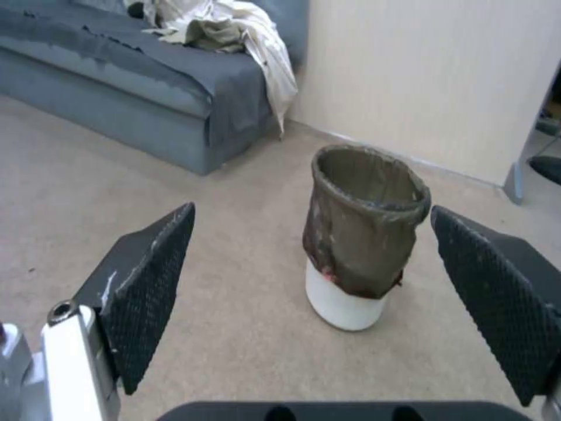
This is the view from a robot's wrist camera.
Input: The trash can is how far from the camera, in centimeters?
Output: 49.1
Input: Give your best guess for how wide the trash can is. Measure in centimeters.
Output: 21.0
